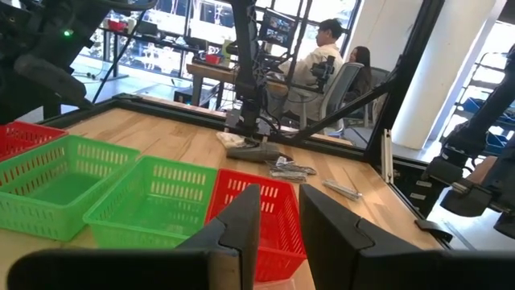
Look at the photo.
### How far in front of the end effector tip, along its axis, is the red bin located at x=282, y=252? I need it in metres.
0.110

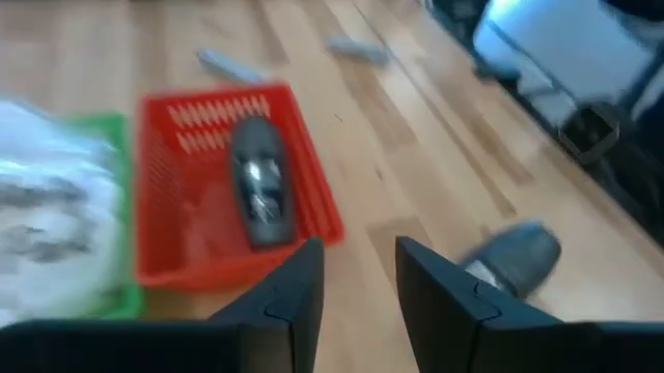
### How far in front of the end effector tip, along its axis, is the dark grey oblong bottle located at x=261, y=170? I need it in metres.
0.137

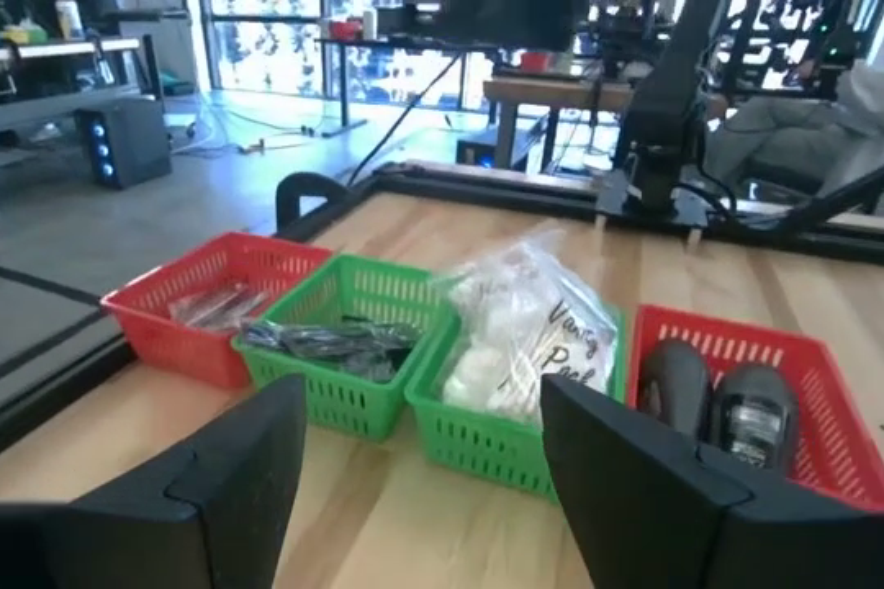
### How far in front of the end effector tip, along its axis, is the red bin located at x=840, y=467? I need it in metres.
0.129

